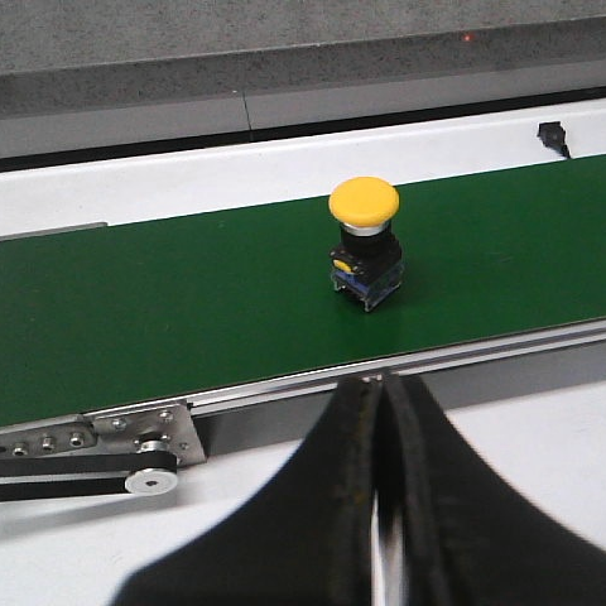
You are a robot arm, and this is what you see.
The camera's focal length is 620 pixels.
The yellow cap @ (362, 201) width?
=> 3.5cm
